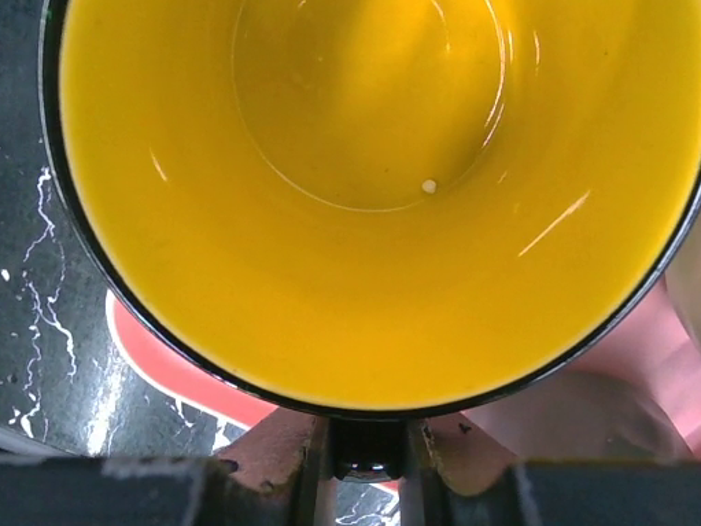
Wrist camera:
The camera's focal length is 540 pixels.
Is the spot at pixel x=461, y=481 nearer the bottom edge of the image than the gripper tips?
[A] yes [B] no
A
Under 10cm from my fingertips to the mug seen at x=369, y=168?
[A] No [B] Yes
B
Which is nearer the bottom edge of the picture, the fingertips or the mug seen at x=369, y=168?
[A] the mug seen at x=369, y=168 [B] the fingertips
B
